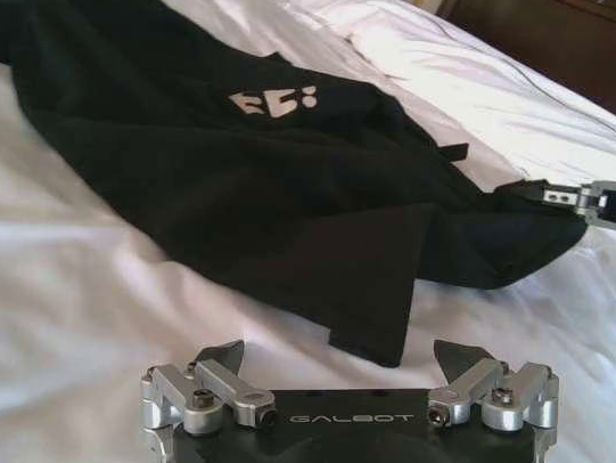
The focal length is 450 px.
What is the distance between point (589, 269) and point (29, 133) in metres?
0.532

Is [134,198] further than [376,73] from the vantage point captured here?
No

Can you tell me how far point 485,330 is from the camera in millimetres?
329

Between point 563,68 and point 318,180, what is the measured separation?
1.698 metres

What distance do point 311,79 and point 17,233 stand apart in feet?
1.251

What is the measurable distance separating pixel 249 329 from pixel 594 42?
1.825 meters

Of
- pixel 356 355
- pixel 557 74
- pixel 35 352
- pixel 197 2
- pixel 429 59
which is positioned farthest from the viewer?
pixel 557 74

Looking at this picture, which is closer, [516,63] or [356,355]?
[356,355]

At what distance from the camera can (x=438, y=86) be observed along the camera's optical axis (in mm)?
902

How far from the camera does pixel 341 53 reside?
1008 millimetres

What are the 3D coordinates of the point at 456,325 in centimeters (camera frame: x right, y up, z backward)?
(10.6, -6.7, -31.8)

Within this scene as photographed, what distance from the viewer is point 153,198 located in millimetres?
264

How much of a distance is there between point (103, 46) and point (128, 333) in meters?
0.279

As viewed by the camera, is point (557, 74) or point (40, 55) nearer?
point (40, 55)

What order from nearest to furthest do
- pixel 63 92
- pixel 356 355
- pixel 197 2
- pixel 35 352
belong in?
pixel 35 352
pixel 356 355
pixel 63 92
pixel 197 2

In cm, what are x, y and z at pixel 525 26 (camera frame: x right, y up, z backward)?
(85.6, 80.3, -177.2)

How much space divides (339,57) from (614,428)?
0.835 meters

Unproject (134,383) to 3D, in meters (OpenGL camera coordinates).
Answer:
(-0.070, -0.061, -0.179)

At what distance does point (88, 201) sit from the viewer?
0.255 meters

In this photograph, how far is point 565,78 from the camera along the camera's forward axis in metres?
1.631

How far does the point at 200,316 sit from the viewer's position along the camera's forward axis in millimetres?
223

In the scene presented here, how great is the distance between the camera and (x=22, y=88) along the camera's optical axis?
1.018 feet

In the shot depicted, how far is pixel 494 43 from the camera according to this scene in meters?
1.864
